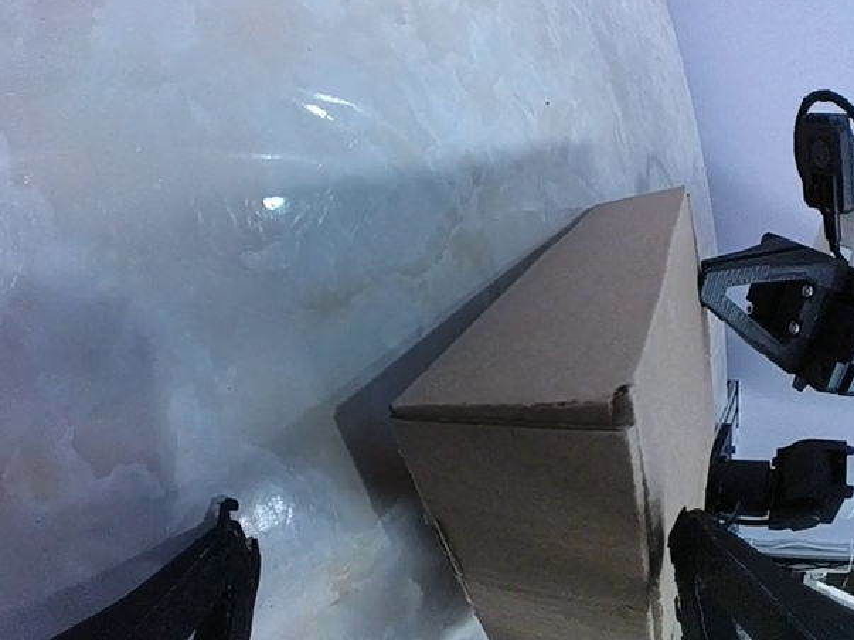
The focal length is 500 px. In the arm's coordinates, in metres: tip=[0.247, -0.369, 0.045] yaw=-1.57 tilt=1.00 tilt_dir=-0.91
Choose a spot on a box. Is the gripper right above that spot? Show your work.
Box: pixel (555, 435)
Where the gripper would land: (340, 509)
Error right in the picture ≈ 0.001 m
Error up in the picture ≈ 0.026 m
Picture right, in the arm's axes = (cos(yaw), sin(yaw)) = (cos(-1.57), sin(-1.57)) = (0.001, -1.000)
Picture up, in the arm's axes = (-sin(yaw), cos(yaw)) = (1.000, 0.001)
Move = error right × picture right + error up × picture up = 0.001 × (0.001, -1.000) + 0.026 × (1.000, 0.001) = (0.026, -0.001) m
Target = tip + move = (0.247, -0.369) + (0.026, -0.001) = (0.273, -0.370) m
Distance to move = √(0.026² + (-0.001)²) = 0.026 m
Lined up (within 0.02 m)? 0.026 ≥ 0.02, so no
